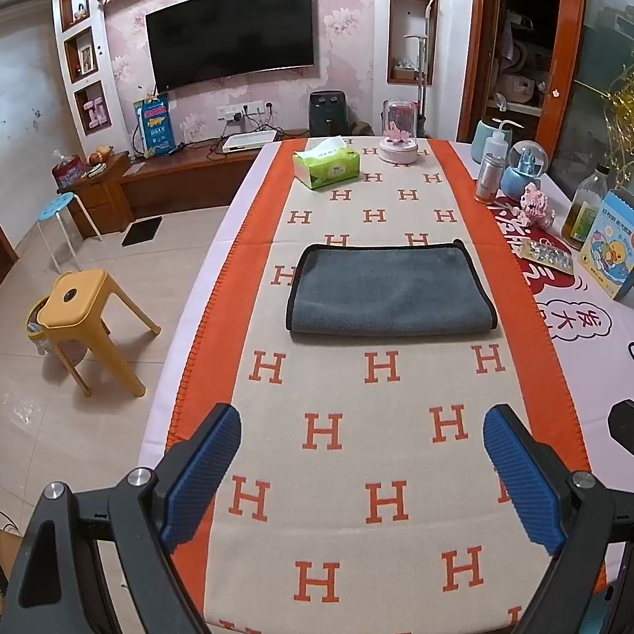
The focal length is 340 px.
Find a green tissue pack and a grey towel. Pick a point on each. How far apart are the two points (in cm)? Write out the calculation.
Green tissue pack: pixel (331, 161), depth: about 70.7 cm
Grey towel: pixel (416, 290), depth: about 50.5 cm
Difference across the image: about 34.6 cm
Depth difference = 70.7 - 50.5 = 20.2 cm
Distance = sqrt(difference across the image^2 + depth difference^2) = sqrt(34.6^2 + 20.2^2) = 40.1 cm
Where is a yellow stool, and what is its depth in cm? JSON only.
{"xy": [71, 313], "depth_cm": 87.9}
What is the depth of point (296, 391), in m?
0.409
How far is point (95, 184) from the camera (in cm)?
162.9
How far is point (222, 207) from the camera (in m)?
2.049
